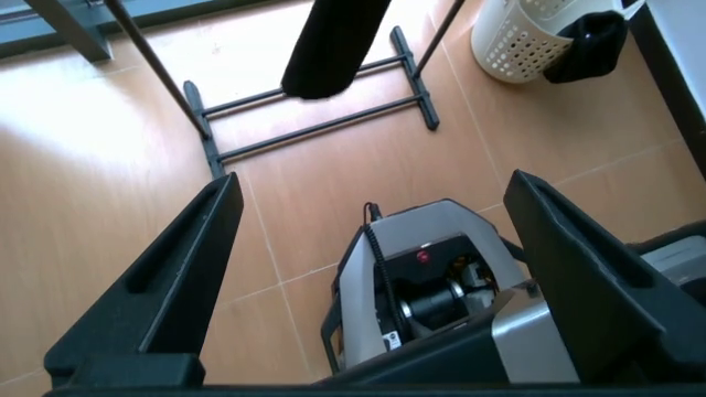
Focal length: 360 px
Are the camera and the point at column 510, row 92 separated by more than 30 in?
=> yes
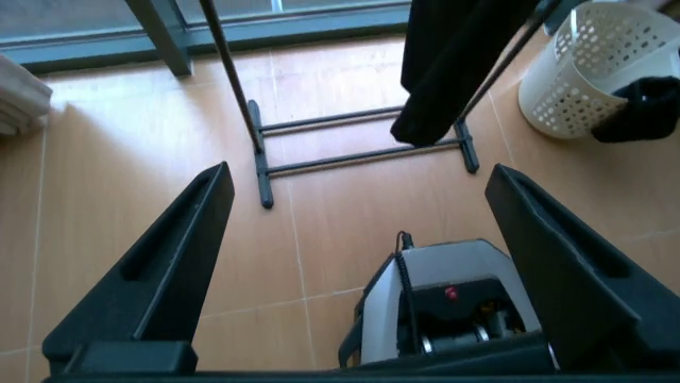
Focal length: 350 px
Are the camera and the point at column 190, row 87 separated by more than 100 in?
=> no
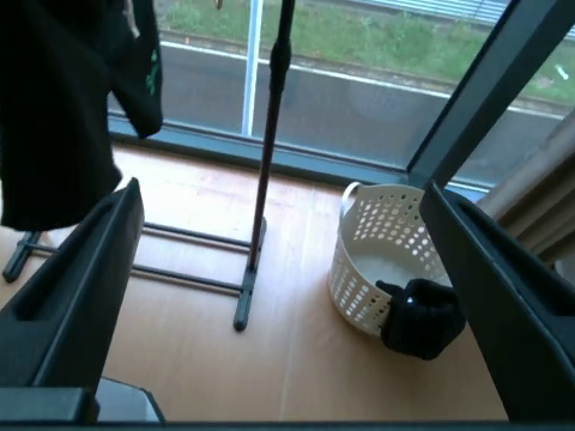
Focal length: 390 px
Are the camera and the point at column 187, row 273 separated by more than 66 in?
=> no
